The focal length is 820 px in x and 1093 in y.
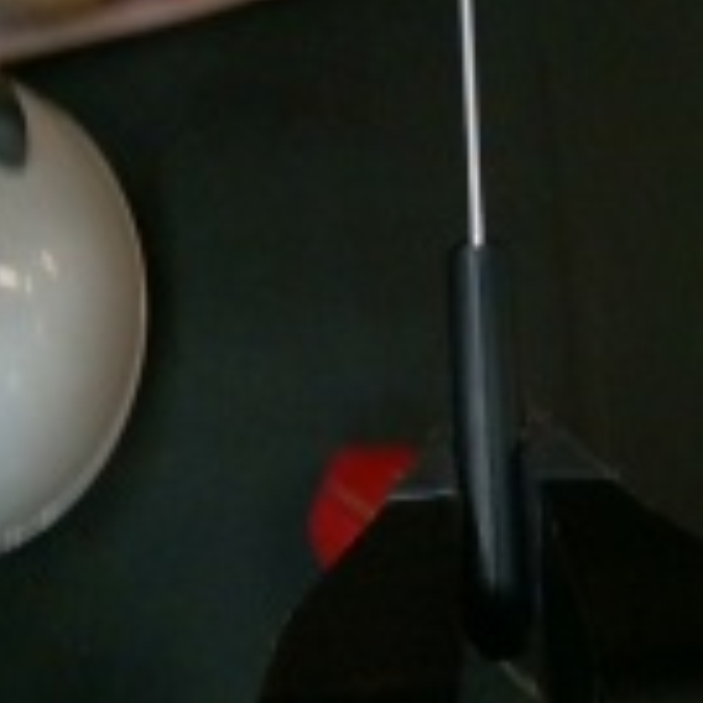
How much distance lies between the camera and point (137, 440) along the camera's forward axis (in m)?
0.306

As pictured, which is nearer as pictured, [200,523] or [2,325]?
[2,325]

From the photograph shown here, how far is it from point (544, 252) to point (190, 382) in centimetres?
14.3

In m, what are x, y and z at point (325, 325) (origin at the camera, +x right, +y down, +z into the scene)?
(-0.009, -0.008, 0.316)

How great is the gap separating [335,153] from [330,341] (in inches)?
2.16

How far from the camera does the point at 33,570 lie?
29.9 cm

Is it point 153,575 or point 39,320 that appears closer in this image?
point 39,320

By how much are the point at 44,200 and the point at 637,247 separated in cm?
22.3

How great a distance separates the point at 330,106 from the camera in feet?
1.055

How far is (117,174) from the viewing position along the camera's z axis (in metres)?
0.312

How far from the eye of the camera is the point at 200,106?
1.039 feet

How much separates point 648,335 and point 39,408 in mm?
228

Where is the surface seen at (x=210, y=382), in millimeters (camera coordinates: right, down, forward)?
(-50, 8, 310)

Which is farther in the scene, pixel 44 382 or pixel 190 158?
pixel 190 158

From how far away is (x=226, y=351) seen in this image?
311mm

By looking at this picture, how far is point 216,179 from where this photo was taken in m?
0.315

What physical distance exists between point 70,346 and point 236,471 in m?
0.071

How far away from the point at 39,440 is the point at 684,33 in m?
0.281

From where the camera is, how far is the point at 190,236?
12.32 inches

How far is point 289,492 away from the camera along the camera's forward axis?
1.016 feet

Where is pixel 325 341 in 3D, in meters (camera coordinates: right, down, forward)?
(-0.009, -0.003, 0.315)
